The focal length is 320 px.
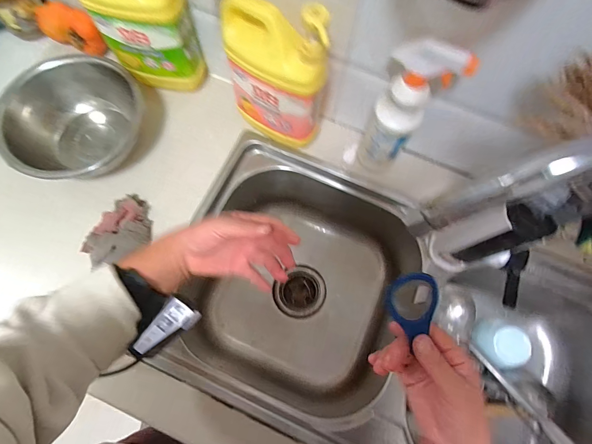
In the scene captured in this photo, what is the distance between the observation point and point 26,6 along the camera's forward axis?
57.6 cm

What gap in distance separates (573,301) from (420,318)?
0.441 m

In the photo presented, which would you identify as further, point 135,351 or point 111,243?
point 111,243

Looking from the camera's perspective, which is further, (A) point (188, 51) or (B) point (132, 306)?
(A) point (188, 51)

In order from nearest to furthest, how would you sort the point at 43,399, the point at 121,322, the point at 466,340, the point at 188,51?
the point at 43,399 < the point at 121,322 < the point at 188,51 < the point at 466,340

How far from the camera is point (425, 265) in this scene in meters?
0.538

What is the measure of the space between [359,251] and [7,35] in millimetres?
806

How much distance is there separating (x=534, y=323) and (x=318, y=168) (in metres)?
0.499

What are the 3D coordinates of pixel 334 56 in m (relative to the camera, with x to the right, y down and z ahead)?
(0.056, -0.238, 0.463)

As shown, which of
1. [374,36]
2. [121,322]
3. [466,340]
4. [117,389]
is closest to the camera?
[121,322]

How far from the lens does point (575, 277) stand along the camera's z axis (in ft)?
1.718

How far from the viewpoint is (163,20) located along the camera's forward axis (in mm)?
468

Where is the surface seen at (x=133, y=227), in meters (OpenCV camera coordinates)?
(-0.252, 0.009, 0.501)

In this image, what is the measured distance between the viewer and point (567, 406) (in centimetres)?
54.2

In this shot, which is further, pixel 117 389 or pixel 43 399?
pixel 117 389

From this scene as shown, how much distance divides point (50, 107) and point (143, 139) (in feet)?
0.471

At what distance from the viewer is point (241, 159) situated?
22.54 inches

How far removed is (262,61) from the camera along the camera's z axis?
0.417m

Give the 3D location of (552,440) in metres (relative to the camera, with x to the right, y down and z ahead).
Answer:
(0.381, 0.325, 0.480)

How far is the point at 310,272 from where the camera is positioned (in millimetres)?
673

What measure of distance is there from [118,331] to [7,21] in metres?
0.642

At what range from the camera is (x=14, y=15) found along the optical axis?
579mm

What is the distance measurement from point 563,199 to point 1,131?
2.358 feet
